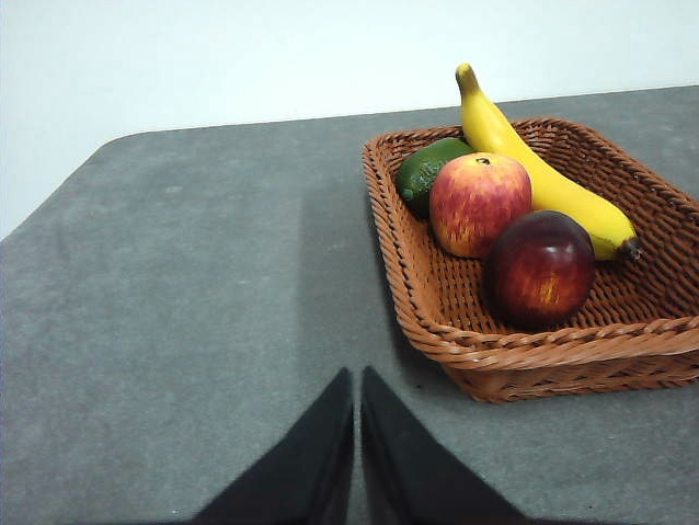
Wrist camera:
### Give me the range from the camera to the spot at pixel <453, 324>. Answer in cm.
29.8

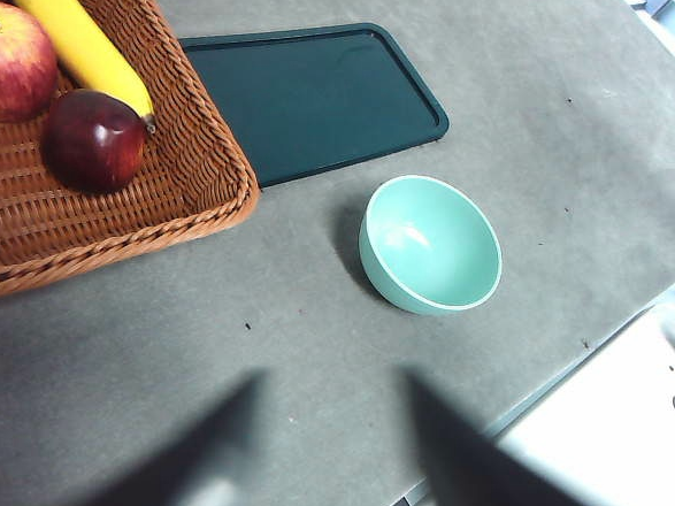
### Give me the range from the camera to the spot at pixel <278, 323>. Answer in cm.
38.4

